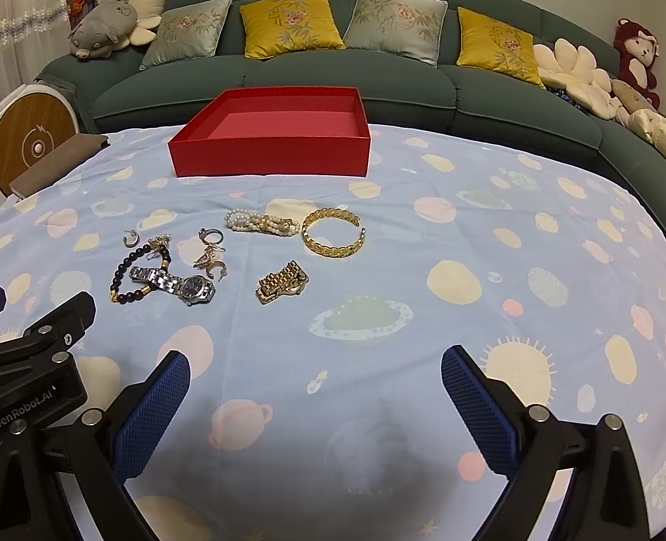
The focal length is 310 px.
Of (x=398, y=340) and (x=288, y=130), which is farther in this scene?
(x=288, y=130)

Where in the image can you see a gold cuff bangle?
(333, 237)

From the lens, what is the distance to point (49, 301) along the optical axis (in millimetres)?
202

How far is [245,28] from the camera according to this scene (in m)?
1.03

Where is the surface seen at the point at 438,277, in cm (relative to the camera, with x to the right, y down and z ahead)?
(8.8, 0.6, 24.8)

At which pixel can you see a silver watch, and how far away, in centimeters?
(177, 285), 22.8 centimeters

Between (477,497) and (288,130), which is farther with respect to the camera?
(288,130)

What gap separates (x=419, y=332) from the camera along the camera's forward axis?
212mm

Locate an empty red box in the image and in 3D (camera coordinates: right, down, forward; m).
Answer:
(270, 154), at (-0.069, -0.130, 0.326)

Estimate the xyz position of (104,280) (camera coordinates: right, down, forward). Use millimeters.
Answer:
(-208, 11, 228)

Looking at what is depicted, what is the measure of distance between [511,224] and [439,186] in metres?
0.10

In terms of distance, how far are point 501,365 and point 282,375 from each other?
153 millimetres

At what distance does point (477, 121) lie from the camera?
86.4 cm

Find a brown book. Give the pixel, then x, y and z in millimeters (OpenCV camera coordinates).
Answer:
(56,162), at (-516, -200, 380)

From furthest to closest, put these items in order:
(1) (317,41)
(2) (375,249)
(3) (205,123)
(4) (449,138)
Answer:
1. (1) (317,41)
2. (4) (449,138)
3. (3) (205,123)
4. (2) (375,249)

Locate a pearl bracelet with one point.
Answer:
(261, 223)

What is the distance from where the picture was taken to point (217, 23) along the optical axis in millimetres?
1005

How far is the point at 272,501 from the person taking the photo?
0.13 m

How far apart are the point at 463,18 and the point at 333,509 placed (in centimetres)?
168.4

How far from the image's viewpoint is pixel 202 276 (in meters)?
0.23

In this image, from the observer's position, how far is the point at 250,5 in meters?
1.00

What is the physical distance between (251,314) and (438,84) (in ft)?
3.22

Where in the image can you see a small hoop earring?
(132, 238)
